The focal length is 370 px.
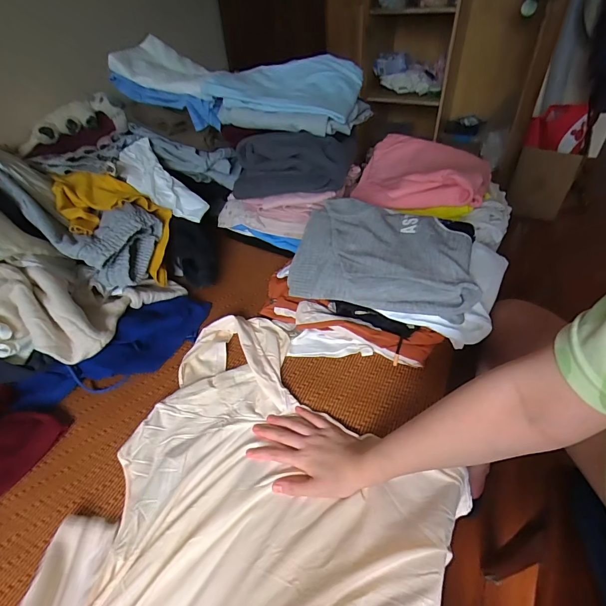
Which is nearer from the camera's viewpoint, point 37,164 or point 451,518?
point 451,518

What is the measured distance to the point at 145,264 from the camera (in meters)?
0.725

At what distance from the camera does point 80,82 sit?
139.4 centimetres

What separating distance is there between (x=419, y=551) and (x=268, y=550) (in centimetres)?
17.4

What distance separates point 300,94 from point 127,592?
0.840 meters

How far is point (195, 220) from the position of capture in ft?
2.585

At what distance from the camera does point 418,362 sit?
23.44 inches

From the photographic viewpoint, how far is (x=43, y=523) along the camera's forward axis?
0.473m

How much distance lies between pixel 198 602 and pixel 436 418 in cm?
32.4

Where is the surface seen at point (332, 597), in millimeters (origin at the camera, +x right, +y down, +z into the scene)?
(32, 317, 396)

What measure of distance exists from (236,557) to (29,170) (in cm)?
76.3

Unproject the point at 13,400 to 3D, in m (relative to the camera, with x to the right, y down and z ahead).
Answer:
(-0.449, 0.151, 0.570)

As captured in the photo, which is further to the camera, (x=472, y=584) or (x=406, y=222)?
(x=472, y=584)

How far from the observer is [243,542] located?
0.441 meters

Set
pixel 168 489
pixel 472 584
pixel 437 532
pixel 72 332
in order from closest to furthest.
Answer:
1. pixel 437 532
2. pixel 168 489
3. pixel 72 332
4. pixel 472 584

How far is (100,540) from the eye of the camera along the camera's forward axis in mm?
442

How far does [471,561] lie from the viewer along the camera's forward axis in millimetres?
780

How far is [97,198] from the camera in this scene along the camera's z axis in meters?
0.730

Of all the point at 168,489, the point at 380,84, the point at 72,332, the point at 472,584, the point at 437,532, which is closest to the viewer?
the point at 437,532

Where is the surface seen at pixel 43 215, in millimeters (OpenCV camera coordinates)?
(-459, -155, 648)

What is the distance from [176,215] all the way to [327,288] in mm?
420

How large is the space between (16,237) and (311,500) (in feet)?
2.003
